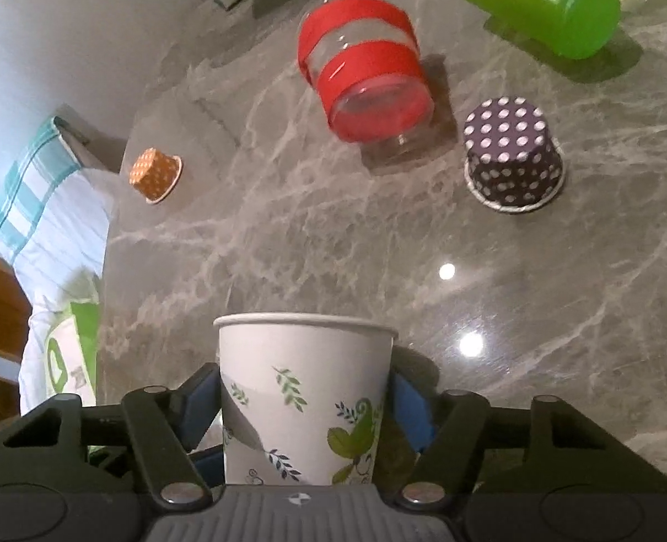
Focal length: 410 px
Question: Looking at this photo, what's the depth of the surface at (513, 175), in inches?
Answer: about 6.0 in

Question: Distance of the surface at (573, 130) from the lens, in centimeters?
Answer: about 16.6 cm

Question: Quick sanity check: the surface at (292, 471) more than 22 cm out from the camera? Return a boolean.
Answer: false

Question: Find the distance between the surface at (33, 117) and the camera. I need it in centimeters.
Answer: about 64.1 cm

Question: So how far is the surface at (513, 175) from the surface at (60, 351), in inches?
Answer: about 36.0 in

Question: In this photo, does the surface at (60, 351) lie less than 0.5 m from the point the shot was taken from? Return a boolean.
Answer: false

